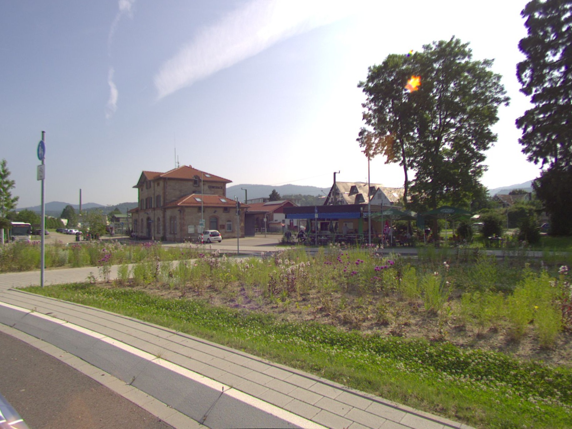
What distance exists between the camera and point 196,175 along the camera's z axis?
169 feet

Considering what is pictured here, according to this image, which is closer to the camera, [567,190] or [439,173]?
[439,173]

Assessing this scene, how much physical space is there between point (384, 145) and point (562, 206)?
1571cm

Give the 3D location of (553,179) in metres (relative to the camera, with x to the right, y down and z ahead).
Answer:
(24.44, -3.13, 33.88)

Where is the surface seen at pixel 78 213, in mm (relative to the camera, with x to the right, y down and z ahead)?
(-14025, -70, 23465)

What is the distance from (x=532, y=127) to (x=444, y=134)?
273 inches

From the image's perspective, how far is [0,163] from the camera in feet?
87.6

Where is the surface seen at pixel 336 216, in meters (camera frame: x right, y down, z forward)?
(4.55, 0.21, 32.67)

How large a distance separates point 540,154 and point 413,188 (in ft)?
41.5

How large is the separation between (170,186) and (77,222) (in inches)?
1012

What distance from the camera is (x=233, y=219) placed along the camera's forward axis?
1897 inches

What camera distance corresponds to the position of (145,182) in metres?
54.6

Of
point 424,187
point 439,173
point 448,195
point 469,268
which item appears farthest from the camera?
point 448,195

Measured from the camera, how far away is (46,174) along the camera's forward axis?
722 centimetres

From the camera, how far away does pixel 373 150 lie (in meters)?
33.6

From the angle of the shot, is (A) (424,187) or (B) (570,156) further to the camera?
(B) (570,156)

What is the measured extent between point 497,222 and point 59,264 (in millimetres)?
33175

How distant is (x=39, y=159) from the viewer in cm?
732

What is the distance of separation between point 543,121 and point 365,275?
3000cm

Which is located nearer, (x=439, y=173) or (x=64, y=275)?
(x=64, y=275)

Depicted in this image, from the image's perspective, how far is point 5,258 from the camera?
13.4m

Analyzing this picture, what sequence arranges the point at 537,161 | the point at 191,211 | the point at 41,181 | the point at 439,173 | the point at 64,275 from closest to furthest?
the point at 41,181, the point at 64,275, the point at 439,173, the point at 537,161, the point at 191,211

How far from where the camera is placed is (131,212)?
61.1 m
